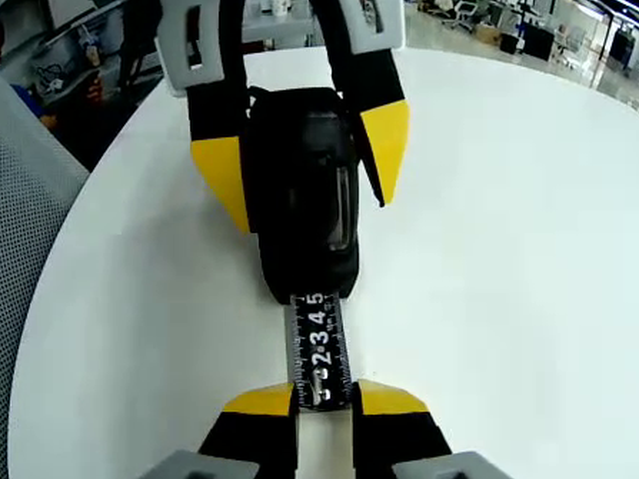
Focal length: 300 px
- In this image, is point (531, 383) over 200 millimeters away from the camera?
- No
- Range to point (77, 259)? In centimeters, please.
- 17.4 centimeters
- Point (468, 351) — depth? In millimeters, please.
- 132 millimeters
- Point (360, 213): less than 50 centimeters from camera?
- Yes
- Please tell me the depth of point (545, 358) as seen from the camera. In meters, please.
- 0.123 meters
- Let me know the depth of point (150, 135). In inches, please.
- 10.8 inches
